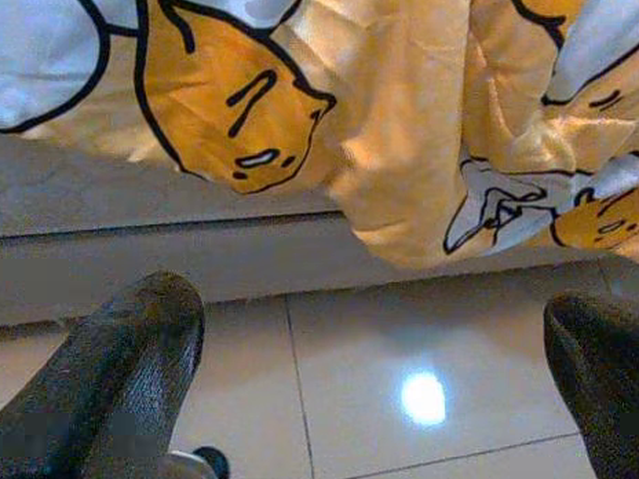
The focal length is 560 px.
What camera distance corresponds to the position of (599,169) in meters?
0.489

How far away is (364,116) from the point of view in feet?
1.231

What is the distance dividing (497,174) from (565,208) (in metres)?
0.124

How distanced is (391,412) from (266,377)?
0.175m

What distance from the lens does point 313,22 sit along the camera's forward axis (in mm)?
317

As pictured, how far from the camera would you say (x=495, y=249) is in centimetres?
60.8

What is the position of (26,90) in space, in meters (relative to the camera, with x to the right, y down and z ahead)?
(-0.160, -0.081, 0.312)

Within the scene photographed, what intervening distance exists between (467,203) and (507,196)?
5.9cm

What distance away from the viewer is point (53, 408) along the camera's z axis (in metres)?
0.063

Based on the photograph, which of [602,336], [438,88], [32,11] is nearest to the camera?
[602,336]

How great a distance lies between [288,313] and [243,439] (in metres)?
0.178

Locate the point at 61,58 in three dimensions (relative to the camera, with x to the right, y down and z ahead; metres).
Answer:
(-0.137, -0.096, 0.303)

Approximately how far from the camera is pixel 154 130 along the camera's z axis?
359 millimetres

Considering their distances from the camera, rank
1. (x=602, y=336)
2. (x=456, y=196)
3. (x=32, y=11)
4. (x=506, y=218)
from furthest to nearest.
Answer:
(x=506, y=218)
(x=456, y=196)
(x=32, y=11)
(x=602, y=336)

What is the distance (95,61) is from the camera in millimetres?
310

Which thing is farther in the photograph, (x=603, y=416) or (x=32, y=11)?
(x=32, y=11)

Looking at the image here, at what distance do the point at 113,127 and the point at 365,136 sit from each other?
0.163 meters

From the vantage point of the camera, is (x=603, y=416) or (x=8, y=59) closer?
(x=603, y=416)

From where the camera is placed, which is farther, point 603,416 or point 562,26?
point 562,26

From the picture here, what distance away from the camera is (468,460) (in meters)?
0.736

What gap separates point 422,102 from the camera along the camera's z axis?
0.356 meters

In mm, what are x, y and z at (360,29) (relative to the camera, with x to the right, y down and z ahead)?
(24, -121, 326)

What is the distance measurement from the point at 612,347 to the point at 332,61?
0.926 feet
